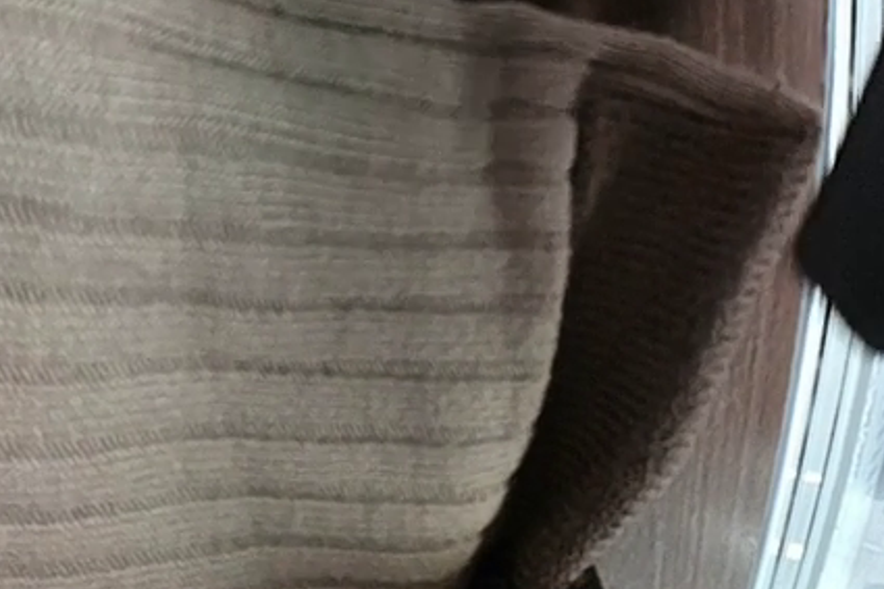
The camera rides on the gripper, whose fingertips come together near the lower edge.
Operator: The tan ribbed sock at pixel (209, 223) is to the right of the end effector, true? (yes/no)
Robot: no
